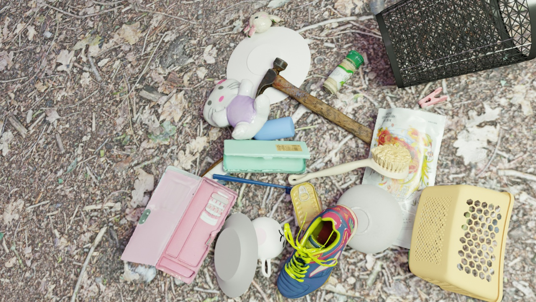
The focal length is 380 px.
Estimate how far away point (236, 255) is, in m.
0.799
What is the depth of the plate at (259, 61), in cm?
98.3
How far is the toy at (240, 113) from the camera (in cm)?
91.1
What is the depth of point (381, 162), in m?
0.752
